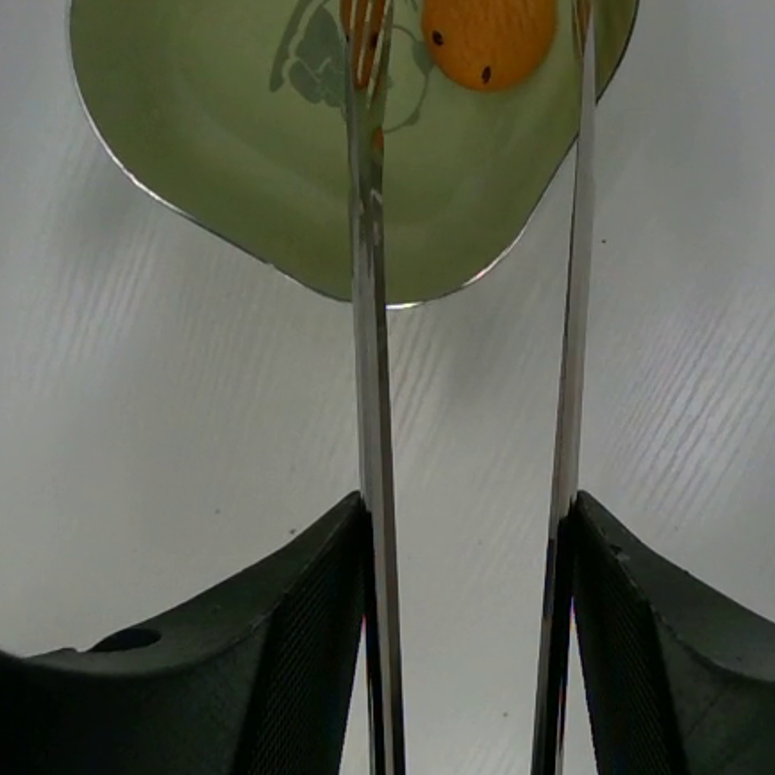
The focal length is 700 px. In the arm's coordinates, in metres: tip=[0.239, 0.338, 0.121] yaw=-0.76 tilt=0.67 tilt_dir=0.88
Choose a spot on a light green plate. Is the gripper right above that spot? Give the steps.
Light green plate: pixel (216, 133)
Going straight down, the gripper lands at: (485, 403)
Gap right in the image ~ -0.088 m
Gap up in the image ~ 0.090 m
Image right, in the arm's axes = (cos(yaw), sin(yaw)) = (cos(-0.76), sin(-0.76)) = (0.725, -0.689)
Image up, in the arm's axes = (-sin(yaw), cos(yaw)) = (0.689, 0.725)
Move = gap right * image right + gap up * image up = -0.088 * (0.725, -0.689) + 0.090 * (0.689, 0.725) = (-0.002, 0.126) m
New position = tip + move = (0.239, 0.338) + (-0.002, 0.126) = (0.237, 0.464) m
Distance to move = sqrt((-0.002)**2 + 0.126**2) = 0.126 m
Lined up (within 0.02 m)? 0.126 >= 0.02, so no
